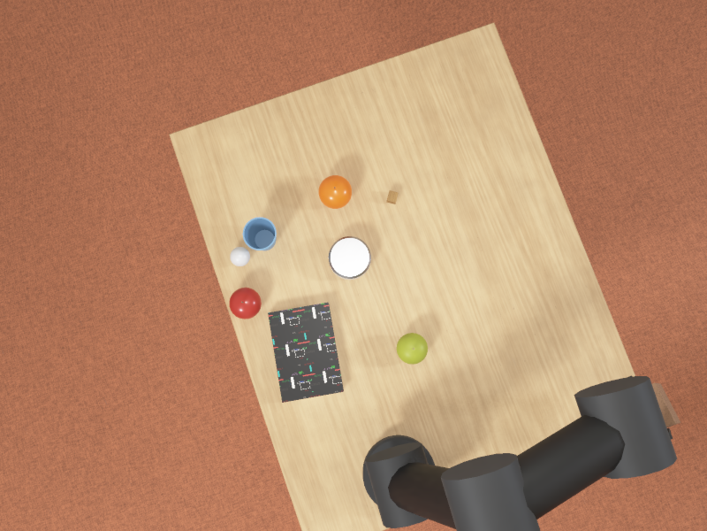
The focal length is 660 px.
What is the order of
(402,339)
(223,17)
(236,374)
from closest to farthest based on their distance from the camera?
(402,339) → (236,374) → (223,17)

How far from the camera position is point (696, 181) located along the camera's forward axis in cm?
225.2

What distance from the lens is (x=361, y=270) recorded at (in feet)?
4.31

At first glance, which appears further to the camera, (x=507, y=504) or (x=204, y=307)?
(x=204, y=307)

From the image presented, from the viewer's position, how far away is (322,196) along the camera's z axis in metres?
1.32

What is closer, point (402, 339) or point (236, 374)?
point (402, 339)

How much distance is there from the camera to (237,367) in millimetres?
2184

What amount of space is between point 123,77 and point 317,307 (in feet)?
4.67

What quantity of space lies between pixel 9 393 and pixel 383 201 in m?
1.54

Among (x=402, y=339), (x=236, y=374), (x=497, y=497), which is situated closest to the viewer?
(x=497, y=497)

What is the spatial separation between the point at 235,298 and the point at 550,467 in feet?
2.19

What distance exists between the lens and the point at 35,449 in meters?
2.15

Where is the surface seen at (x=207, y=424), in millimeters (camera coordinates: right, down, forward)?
(-477, 517, 2163)

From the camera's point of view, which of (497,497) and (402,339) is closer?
(497,497)

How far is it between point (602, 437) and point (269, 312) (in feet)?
2.18

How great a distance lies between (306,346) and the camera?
130.8cm

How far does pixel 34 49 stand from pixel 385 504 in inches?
79.27

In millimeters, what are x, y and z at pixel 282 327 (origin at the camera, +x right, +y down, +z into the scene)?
(-141, 121, 1313)

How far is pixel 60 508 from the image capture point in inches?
84.01

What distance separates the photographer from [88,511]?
2132 millimetres

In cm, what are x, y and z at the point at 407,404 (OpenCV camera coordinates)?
(10.8, 27.7, 131.9)

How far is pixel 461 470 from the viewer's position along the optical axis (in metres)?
0.91

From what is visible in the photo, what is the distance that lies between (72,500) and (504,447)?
1511 millimetres
